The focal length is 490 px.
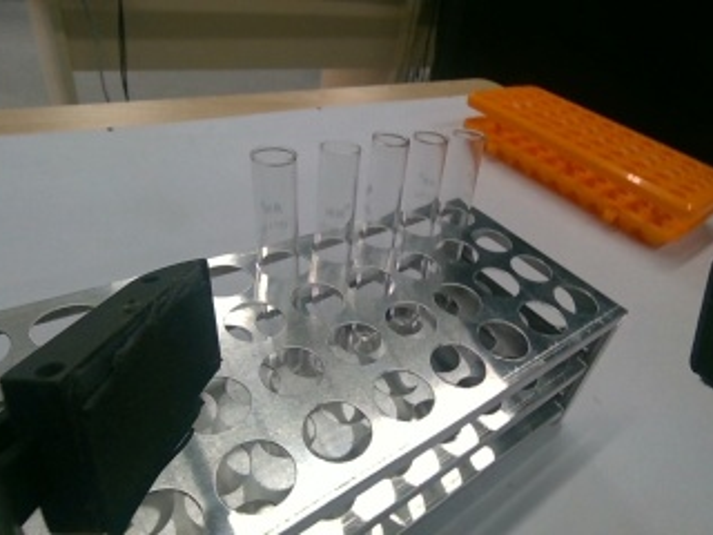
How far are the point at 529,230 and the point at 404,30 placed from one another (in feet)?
5.628

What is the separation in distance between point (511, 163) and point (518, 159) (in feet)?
0.038

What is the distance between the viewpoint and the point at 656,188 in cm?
36.8

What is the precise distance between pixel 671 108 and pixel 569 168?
2.968 ft

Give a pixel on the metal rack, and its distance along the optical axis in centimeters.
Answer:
(399,377), 14.9 centimeters

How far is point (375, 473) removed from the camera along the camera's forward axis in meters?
0.127

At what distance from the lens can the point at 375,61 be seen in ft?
6.206

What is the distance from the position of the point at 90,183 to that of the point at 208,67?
4.651 feet

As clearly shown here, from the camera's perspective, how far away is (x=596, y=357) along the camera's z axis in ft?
0.665

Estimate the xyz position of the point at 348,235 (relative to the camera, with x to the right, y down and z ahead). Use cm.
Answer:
(-0.3, -1.3, 19.2)

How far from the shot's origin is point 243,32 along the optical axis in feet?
5.190

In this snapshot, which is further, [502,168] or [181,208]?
[502,168]

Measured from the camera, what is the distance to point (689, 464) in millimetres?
223

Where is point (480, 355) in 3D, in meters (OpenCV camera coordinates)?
(0.042, 0.030, 0.161)

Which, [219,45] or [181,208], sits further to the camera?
[219,45]

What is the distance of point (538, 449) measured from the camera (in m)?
0.220

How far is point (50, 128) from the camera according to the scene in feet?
1.439

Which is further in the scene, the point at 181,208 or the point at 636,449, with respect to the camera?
the point at 181,208
